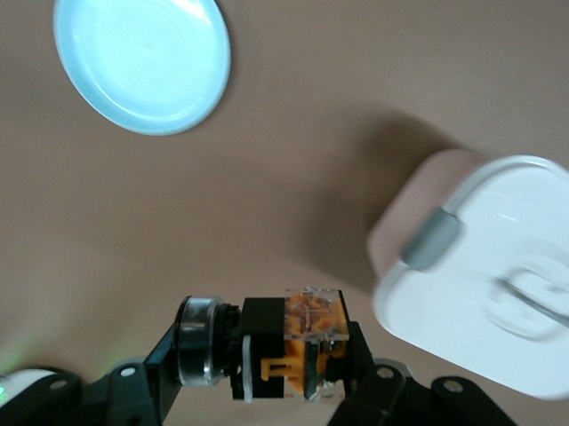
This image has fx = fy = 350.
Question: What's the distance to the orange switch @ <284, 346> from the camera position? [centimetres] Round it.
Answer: Around 12 centimetres

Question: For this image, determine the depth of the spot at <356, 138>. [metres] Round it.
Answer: Around 0.45 metres

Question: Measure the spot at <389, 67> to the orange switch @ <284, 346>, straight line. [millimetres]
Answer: Around 388 millimetres

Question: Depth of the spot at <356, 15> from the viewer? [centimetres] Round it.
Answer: Around 39 centimetres

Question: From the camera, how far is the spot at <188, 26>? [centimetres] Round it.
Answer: Around 38 centimetres

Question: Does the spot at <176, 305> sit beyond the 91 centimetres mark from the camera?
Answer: No

